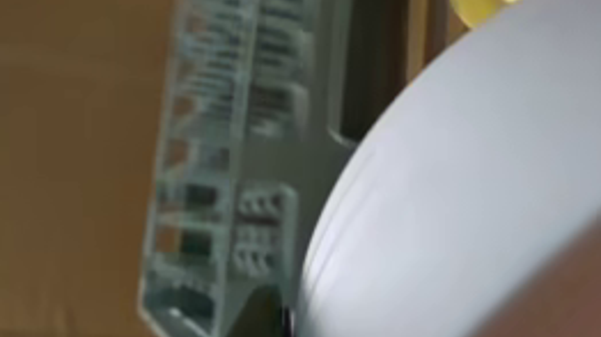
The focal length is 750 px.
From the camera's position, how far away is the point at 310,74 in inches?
20.21

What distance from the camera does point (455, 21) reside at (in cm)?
42.0

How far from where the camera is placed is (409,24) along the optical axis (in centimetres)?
48.1

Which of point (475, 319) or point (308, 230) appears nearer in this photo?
point (475, 319)

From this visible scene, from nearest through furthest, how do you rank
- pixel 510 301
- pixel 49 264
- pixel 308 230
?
pixel 510 301
pixel 308 230
pixel 49 264

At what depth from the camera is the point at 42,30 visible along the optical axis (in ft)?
3.603

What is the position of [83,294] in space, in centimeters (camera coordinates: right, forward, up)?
(-31.2, 109.8, -17.8)

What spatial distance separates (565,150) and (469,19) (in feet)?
1.050

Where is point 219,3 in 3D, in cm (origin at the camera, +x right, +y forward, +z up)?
(-10.4, 93.1, 21.1)

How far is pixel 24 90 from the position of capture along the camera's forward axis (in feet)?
3.564

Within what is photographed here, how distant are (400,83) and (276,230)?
0.418ft

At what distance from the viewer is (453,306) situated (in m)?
0.062

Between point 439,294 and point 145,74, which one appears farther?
point 145,74

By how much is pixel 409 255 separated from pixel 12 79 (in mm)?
1108

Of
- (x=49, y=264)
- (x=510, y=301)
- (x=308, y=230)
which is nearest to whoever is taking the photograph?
(x=510, y=301)

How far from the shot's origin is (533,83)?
0.075 meters

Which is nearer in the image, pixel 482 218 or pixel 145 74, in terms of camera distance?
pixel 482 218

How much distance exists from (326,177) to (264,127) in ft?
0.177

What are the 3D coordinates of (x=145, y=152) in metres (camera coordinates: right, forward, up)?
(-0.234, 1.131, 0.026)

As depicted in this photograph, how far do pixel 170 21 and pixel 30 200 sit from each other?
13.36 inches

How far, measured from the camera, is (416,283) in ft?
0.226

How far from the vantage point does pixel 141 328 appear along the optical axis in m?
1.117

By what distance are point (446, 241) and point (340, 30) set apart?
463mm
